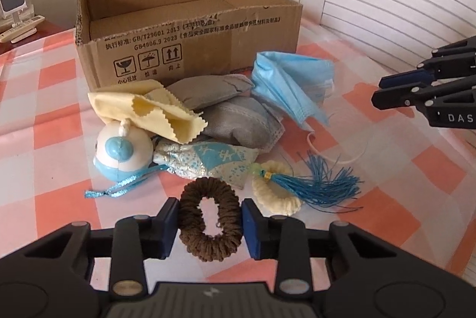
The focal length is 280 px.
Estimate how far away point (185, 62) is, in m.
0.289
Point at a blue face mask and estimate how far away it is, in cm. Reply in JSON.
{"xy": [290, 82], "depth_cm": 23.5}
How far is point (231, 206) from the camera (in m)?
0.139
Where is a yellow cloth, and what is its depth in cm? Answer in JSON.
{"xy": [153, 109], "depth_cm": 19.3}
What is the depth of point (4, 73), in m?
0.347
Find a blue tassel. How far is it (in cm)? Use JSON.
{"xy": [290, 190], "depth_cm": 19.5}
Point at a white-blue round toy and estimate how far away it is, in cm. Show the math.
Pixel: (123, 154)
Endpoints: (108, 123), (134, 175)
Apparent size = √((134 − 108)² + (175 − 123)²) = 58 px
True size ≈ 4.3 cm
Distance = focal length × true size ÷ apparent size = 280 × 4.3 ÷ 58 = 20.8 cm
